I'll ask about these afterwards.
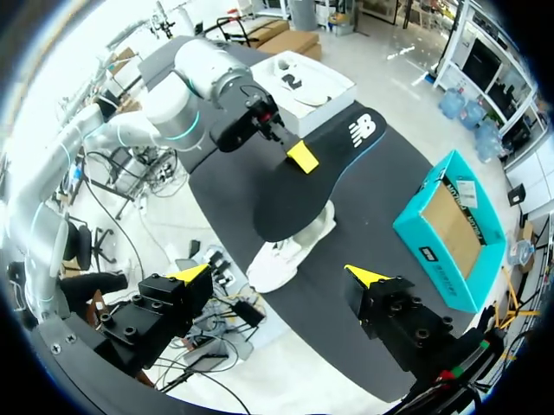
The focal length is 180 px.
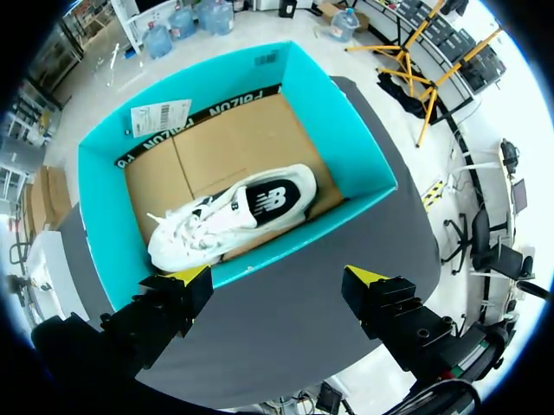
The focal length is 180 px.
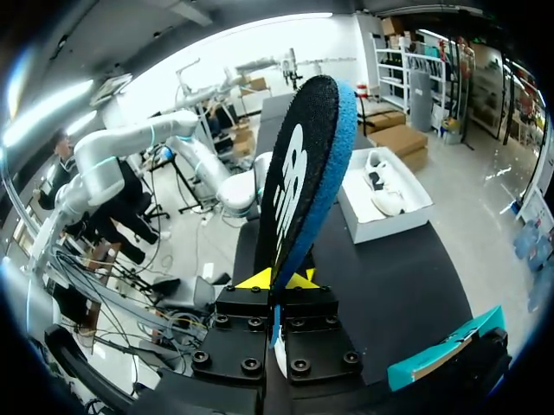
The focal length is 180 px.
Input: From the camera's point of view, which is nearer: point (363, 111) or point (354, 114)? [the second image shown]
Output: Point (354, 114) is nearer.
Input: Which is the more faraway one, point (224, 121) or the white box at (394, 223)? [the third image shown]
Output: Point (224, 121), I'd say.
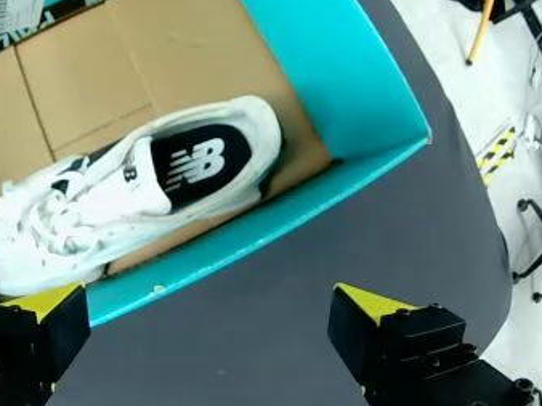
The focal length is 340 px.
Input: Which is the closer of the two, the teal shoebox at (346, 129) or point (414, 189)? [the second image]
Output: The teal shoebox at (346, 129) sits closer.
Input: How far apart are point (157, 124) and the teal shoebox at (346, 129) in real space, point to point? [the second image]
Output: Just about 12.6in.
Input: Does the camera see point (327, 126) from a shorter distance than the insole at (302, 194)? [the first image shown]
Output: no
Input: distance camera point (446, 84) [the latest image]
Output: I'd say 55.8in.
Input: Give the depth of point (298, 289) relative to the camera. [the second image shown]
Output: Maybe 12.5in.
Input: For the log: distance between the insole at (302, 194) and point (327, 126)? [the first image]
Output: They're about 17.2in apart.
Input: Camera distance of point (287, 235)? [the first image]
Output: 9.8in or so.
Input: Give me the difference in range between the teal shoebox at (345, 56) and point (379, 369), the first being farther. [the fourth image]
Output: Just about 6.4in.
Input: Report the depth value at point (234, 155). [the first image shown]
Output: Roughly 23.6in from the viewpoint.
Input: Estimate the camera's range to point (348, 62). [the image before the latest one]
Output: Roughly 128.4in from the viewpoint.
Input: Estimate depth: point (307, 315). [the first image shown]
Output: About 16.8in.
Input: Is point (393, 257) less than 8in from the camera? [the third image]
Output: no
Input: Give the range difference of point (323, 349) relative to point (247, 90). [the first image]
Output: Roughly 6.2in farther from the camera.
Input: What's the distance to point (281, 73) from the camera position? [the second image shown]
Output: That's 11.4in.
